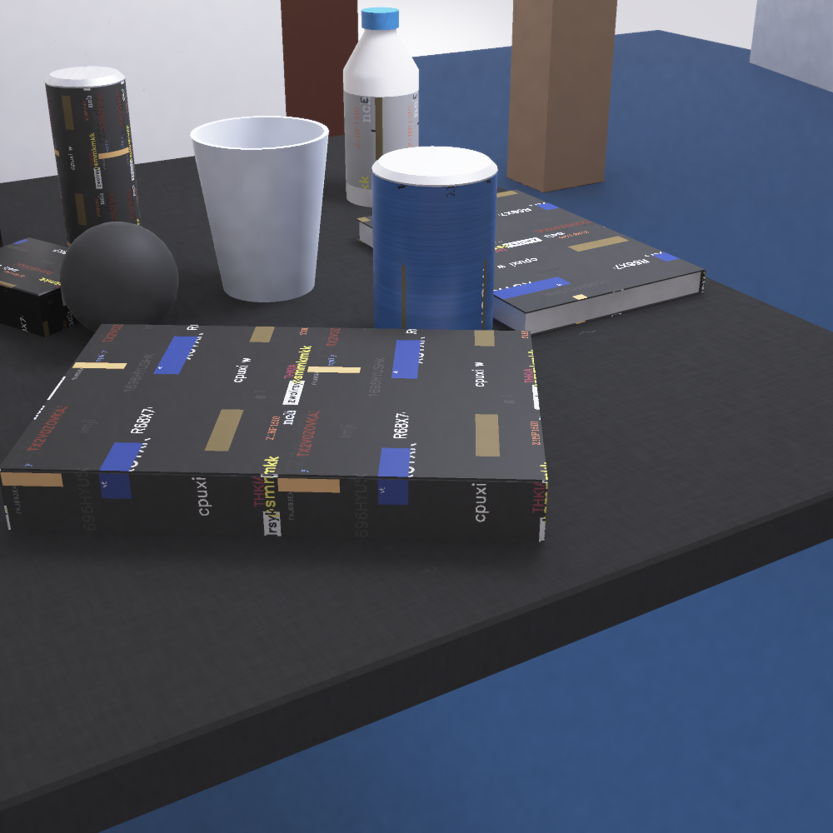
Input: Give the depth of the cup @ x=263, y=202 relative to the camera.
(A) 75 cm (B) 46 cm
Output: A
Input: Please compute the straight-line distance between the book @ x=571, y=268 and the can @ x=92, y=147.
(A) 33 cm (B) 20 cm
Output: A
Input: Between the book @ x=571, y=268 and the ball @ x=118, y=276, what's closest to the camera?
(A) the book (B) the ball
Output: B
